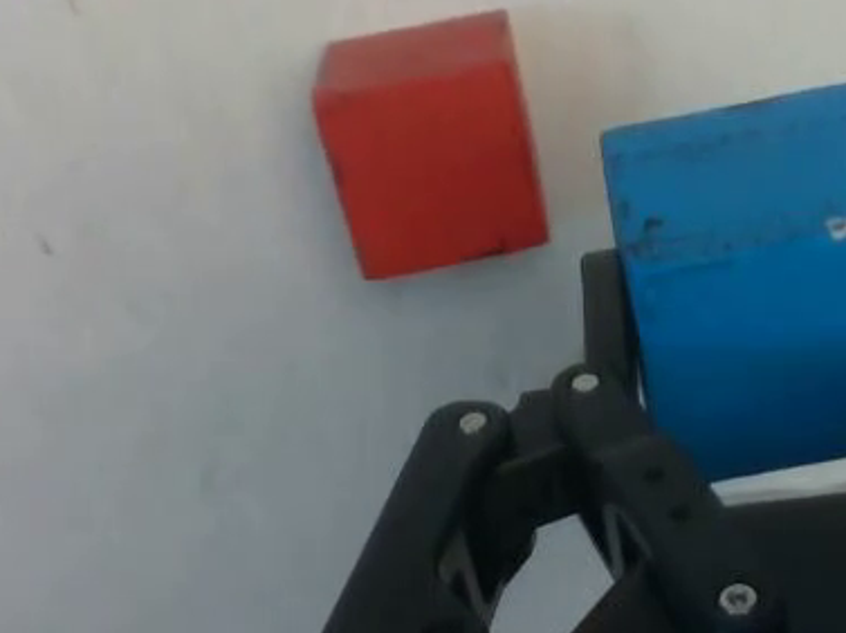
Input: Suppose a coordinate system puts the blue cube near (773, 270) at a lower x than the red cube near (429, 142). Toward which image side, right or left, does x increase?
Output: left
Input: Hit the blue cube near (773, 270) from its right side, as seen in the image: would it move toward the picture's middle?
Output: yes
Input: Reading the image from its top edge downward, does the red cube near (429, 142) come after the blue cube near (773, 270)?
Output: no
